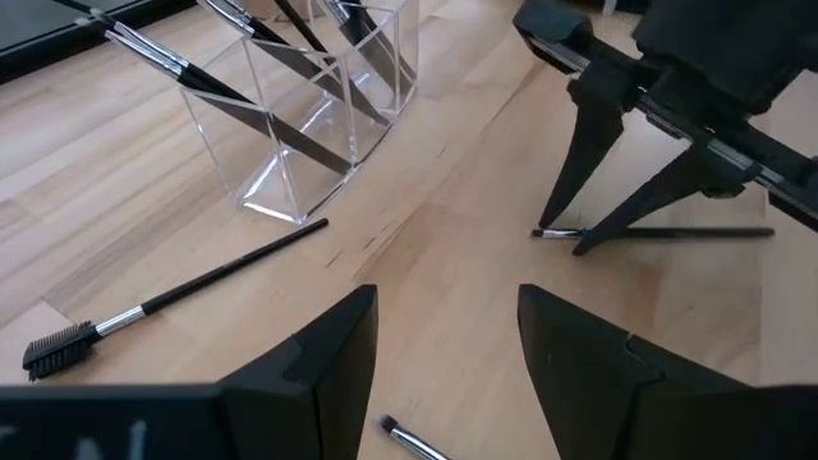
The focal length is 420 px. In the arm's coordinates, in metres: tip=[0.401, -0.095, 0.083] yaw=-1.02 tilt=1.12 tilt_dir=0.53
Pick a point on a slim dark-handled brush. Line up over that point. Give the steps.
Slim dark-handled brush: pixel (60, 350)
Going straight down, the gripper lands at: (426, 426)
Gap right in the picture ≈ -0.168 m
Gap up in the picture ≈ 0.030 m
Picture right, in the arm's axes = (cos(yaw), sin(yaw)) = (cos(-1.02), sin(-1.02)) = (0.523, -0.852)
Picture up, in the arm's axes = (-sin(yaw), cos(yaw)) = (0.852, 0.523)
Move = gap right × picture right + gap up × picture up = -0.168 × (0.523, -0.852) + 0.030 × (0.852, 0.523) = (-0.062, 0.159) m
Goal = tip + move = (0.401, -0.095) + (-0.062, 0.159) = (0.339, 0.064) m
Length of the move = √((-0.062)² + 0.159²) = 0.171 m
Lined up to begin with (within 0.02 m)? 0.171 ≥ 0.02, so no
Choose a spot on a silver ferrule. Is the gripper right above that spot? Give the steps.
Silver ferrule: pixel (106, 327)
Going straight down, the gripper lands at: (426, 426)
Gap right in the picture ≈ -0.155 m
Gap up in the picture ≈ 0.044 m
Picture right, in the arm's axes = (cos(yaw), sin(yaw)) = (cos(-1.02), sin(-1.02)) = (0.523, -0.852)
Picture up, in the arm's axes = (-sin(yaw), cos(yaw)) = (0.852, 0.523)
Move = gap right × picture right + gap up × picture up = -0.155 × (0.523, -0.852) + 0.044 × (0.852, 0.523) = (-0.044, 0.155) m
Goal = tip + move = (0.401, -0.095) + (-0.044, 0.155) = (0.357, 0.060) m
Length of the move = √((-0.044)² + 0.155²) = 0.161 m
Lined up (within 0.02 m)? 0.161 ≥ 0.02, so no
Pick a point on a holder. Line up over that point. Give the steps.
Holder: pixel (290, 142)
Going straight down, the gripper lands at: (426, 426)
Gap right in the picture ≈ -0.079 m
Gap up in the picture ≈ 0.142 m
Picture right, in the arm's axes = (cos(yaw), sin(yaw)) = (cos(-1.02), sin(-1.02)) = (0.523, -0.852)
Picture up, in the arm's axes = (-sin(yaw), cos(yaw)) = (0.852, 0.523)
Move = gap right × picture right + gap up × picture up = -0.079 × (0.523, -0.852) + 0.142 × (0.852, 0.523) = (0.080, 0.142) m
Goal = tip + move = (0.401, -0.095) + (0.080, 0.142) = (0.481, 0.047) m
Length of the move = √(0.080² + 0.142²) = 0.163 m
Lined up to begin with (within 0.02 m)? 0.163 ≥ 0.02, so no
